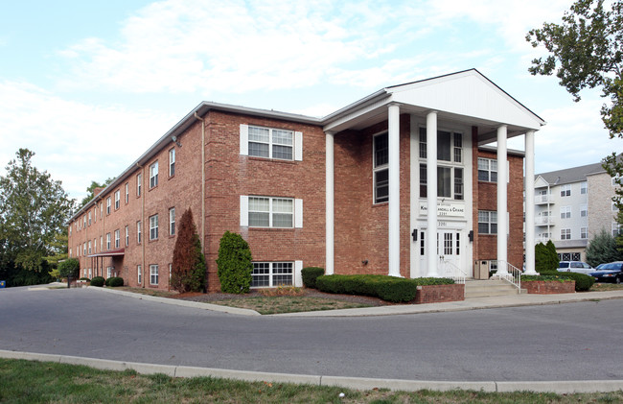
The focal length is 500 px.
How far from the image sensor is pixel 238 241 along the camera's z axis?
18.7 meters

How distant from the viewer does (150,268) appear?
27922mm

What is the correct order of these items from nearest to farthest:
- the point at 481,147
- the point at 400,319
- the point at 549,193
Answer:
the point at 400,319, the point at 481,147, the point at 549,193

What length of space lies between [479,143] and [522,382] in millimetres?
21439

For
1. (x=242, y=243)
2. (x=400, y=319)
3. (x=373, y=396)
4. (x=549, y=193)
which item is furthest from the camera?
(x=549, y=193)

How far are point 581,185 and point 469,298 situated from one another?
50.1 meters

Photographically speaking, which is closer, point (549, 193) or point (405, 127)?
point (405, 127)

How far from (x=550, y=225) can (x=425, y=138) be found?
51511mm

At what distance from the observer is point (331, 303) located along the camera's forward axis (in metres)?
15.9

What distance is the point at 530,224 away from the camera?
20.8m

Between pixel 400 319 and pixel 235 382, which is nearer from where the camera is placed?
pixel 235 382

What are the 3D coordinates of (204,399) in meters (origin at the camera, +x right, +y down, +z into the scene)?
(-1.18, 2.18, 5.50)

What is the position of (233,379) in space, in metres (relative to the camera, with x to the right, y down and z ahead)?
(-0.97, 2.21, 6.22)

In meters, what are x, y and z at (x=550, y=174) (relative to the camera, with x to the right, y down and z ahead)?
(32.03, -3.72, 66.75)

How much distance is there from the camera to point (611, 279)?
33.1 m

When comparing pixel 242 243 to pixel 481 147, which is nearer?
pixel 242 243

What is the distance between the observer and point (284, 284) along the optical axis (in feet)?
68.9

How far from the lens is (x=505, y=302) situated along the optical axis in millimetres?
16297

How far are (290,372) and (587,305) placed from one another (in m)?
12.9

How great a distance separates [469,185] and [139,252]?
64.0ft

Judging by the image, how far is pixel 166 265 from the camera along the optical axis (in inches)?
977

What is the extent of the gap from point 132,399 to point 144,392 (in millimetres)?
262

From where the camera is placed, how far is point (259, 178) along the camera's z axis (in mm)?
20719
